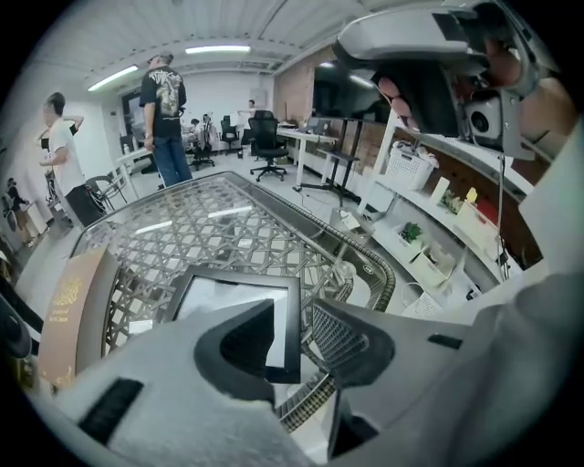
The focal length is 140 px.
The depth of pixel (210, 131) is 222.8 cm.
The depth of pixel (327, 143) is 178.2 cm.
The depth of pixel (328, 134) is 185.1 cm.
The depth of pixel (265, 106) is 339.3 cm.
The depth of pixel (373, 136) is 128.9 cm.
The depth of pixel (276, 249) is 23.5 cm.
